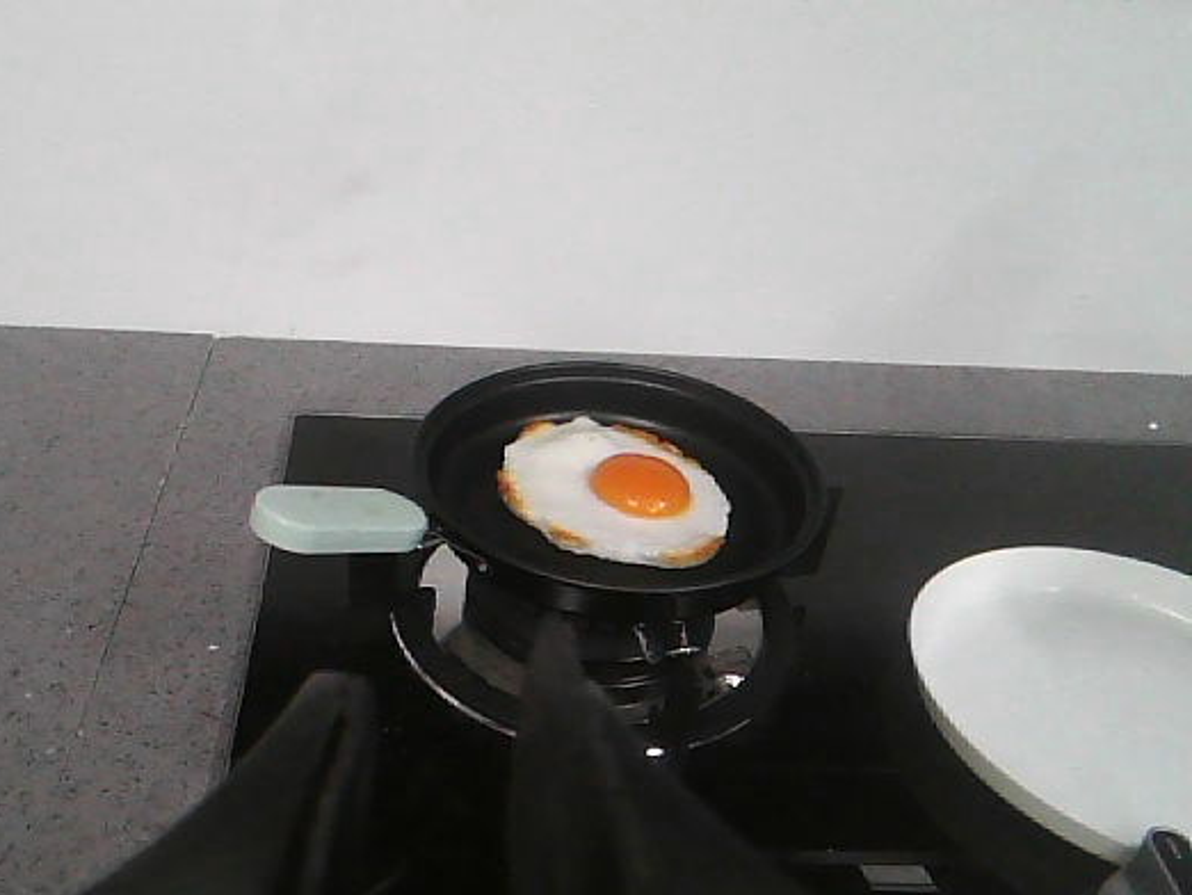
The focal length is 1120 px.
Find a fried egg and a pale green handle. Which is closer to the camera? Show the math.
Fried egg: pixel (610, 492), depth ≈ 45.0 cm
Pale green handle: pixel (295, 519), depth ≈ 35.5 cm
Comparison: 35.5 < 45.0
Closer: pale green handle
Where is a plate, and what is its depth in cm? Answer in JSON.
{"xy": [1051, 651], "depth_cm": 49.0}
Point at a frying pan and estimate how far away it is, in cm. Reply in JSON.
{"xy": [759, 462], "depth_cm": 47.0}
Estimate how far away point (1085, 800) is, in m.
0.41
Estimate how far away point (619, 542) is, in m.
0.42
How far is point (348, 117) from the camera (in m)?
0.63
